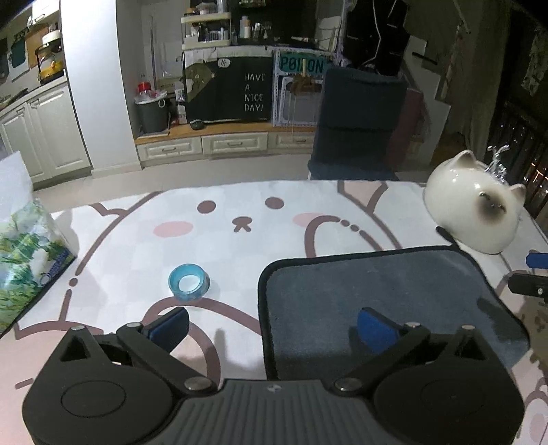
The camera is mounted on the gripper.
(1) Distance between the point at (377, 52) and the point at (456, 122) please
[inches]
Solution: 62.3in
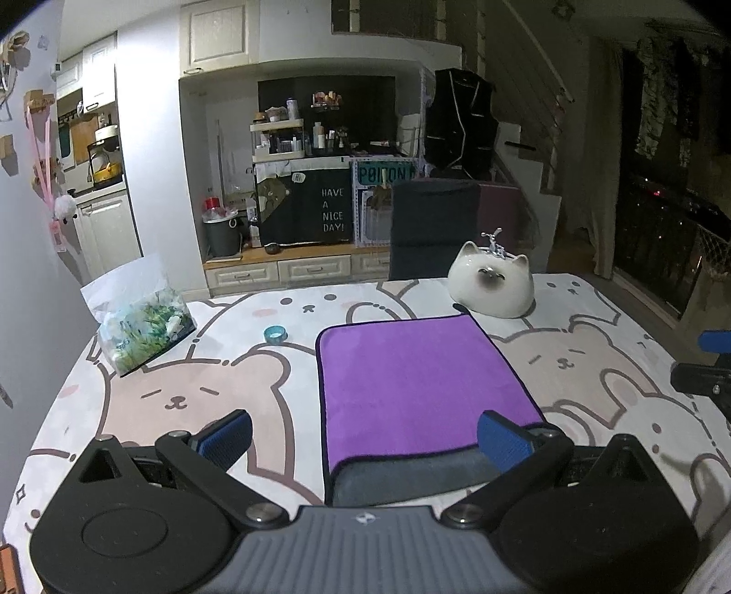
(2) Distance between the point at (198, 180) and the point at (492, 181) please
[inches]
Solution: 75.2in
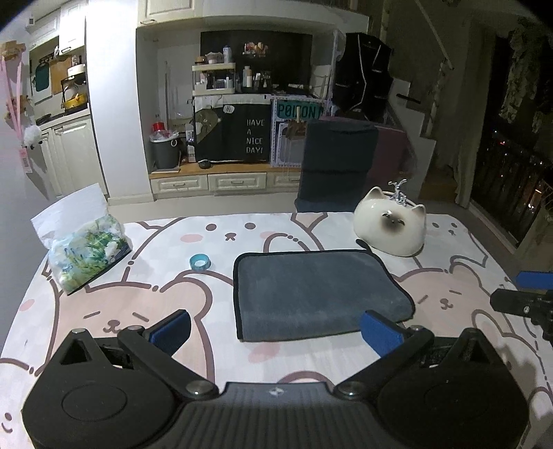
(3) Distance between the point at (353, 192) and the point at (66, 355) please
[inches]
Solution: 55.1in
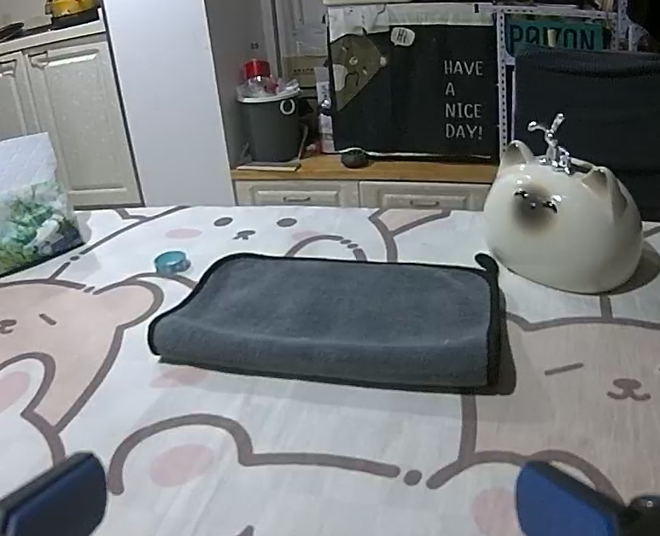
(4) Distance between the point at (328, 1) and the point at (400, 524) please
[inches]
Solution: 81.8in
